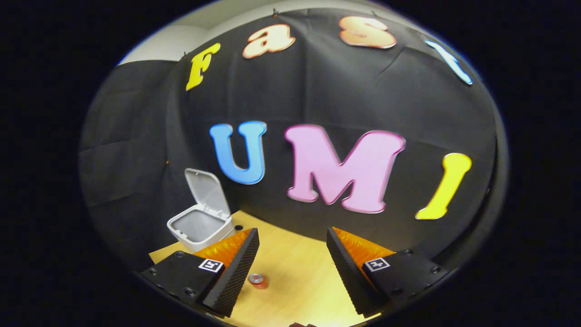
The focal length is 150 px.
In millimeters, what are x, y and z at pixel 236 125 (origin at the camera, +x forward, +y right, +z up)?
(580, -242, 206)

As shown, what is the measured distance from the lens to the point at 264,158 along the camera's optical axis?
580 millimetres

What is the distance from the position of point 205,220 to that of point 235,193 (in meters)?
0.300

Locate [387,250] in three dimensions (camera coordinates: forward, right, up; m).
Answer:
(0.076, 0.074, -0.073)

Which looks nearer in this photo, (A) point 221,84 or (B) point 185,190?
(A) point 221,84

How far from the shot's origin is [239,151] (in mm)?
630

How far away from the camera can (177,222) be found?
0.393 metres

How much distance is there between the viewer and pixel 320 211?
557mm

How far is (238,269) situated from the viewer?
0.070 metres

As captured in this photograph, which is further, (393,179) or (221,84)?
(221,84)

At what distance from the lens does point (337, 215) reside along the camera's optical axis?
1.719ft

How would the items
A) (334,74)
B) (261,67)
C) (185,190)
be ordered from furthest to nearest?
(185,190) → (261,67) → (334,74)

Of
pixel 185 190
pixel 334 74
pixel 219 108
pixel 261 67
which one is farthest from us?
pixel 185 190

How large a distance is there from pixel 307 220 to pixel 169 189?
98.9cm

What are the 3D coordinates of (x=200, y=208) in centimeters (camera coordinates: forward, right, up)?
(50.1, -38.2, -19.5)

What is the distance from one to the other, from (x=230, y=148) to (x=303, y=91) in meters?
0.439

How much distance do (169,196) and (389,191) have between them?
4.525ft

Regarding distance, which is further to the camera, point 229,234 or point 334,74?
point 229,234

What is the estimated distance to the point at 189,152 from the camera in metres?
0.863

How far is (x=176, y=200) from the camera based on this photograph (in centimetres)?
84.4

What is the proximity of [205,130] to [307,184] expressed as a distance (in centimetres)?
63.9

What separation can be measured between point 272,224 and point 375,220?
1.853 feet

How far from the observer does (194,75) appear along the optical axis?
58.3 cm
